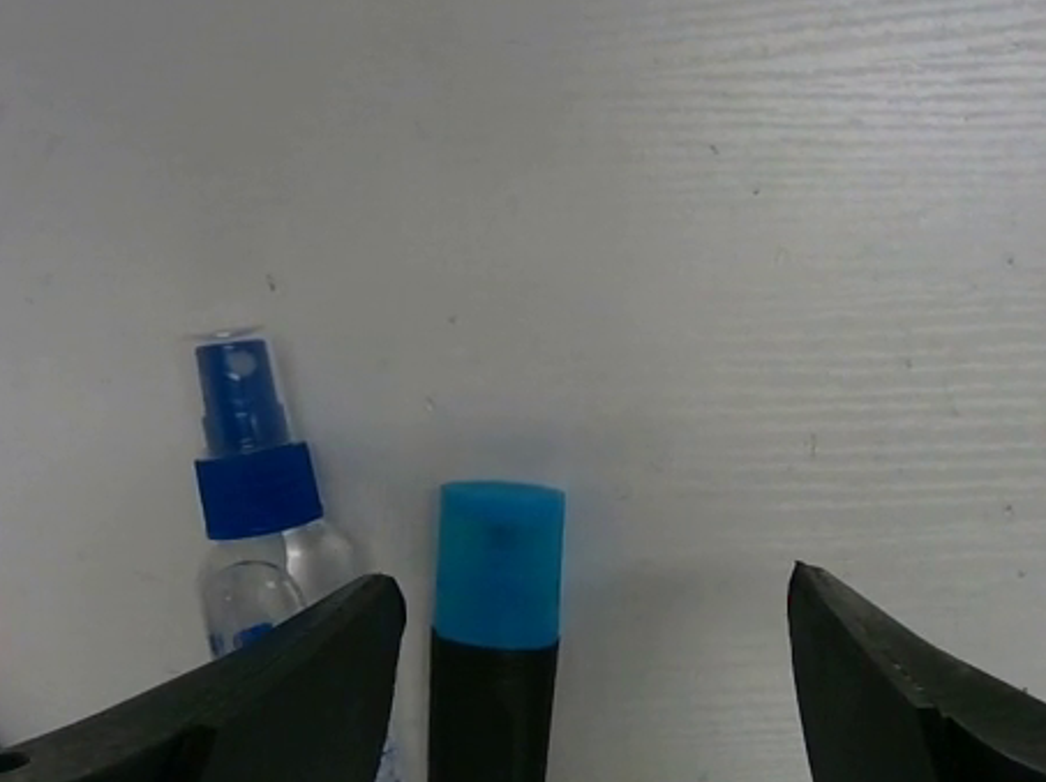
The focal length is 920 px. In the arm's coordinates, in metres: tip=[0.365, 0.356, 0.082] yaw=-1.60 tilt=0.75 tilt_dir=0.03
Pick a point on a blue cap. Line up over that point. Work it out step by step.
Blue cap: at (499, 545)
Going straight down, the gripper lands at: (616, 530)
Error right in the image: about -0.023 m
Error up in the image: about -0.001 m
Image right, in the arm's axes = (cos(yaw), sin(yaw)) = (cos(-1.60), sin(-1.60)) = (-0.029, -1.000)
Image up, in the arm's axes = (-sin(yaw), cos(yaw)) = (1.000, -0.029)
Move = error right * image right + error up * image up = -0.023 * (-0.029, -1.000) + (-0.001) * (1.000, -0.029) = (0.000, 0.023) m
Goal = tip + move = (0.365, 0.356) + (0.000, 0.023) = (0.365, 0.379) m
Distance to move = sqrt(0.000^2 + 0.023^2) = 0.023 m
Lined up already (within 0.02 m)? 0.023 >= 0.02, so no
